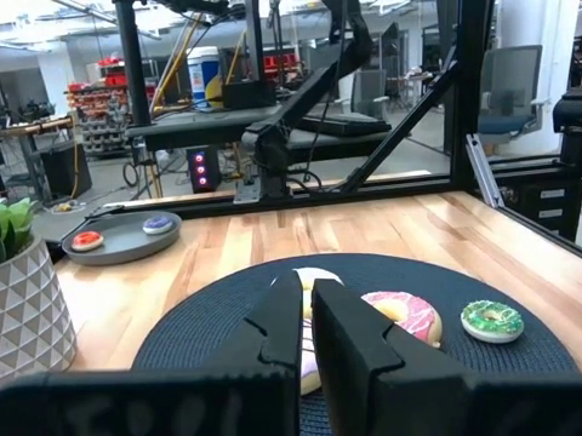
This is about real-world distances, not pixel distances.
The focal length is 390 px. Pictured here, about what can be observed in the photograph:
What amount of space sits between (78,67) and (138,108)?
13.364ft

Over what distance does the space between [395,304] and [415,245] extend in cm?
23.6

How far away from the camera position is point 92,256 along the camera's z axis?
1.927 feet

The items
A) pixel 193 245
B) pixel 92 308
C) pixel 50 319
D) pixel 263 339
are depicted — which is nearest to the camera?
pixel 263 339

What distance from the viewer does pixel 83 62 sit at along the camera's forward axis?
4254mm

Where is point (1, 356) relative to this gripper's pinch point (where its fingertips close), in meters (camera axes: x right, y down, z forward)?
(-0.248, 0.097, 0.205)

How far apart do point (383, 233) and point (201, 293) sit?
298 mm

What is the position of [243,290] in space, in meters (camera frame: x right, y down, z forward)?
(-0.061, 0.091, 0.492)

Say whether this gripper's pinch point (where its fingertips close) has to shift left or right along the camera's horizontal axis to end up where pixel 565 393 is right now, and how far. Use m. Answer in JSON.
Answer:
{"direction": "right", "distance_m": 0.020}

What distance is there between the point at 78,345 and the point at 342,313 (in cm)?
43.1

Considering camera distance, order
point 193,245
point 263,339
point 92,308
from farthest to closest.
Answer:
point 193,245 → point 92,308 → point 263,339

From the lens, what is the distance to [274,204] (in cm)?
76.7

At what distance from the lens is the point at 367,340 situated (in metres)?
0.069

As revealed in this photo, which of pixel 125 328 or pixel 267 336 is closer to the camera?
pixel 267 336

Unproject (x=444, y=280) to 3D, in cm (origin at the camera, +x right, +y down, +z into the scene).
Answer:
(18.3, 7.5, 47.5)

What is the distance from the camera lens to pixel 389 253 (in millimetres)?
560

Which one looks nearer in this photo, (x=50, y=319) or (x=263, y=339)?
(x=263, y=339)

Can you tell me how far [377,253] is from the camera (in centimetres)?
56.3

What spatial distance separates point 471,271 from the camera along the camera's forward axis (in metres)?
0.496

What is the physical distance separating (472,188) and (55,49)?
4810mm

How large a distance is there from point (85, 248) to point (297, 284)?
0.615 metres

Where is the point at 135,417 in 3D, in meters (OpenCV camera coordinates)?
(-0.014, 0.018, 0.035)

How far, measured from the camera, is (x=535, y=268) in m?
0.492

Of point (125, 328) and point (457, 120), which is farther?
point (457, 120)

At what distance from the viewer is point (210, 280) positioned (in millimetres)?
530

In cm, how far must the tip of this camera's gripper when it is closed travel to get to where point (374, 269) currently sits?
41.8

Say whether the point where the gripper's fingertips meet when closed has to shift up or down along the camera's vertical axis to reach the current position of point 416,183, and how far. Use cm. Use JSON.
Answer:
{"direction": "up", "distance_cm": 9.0}
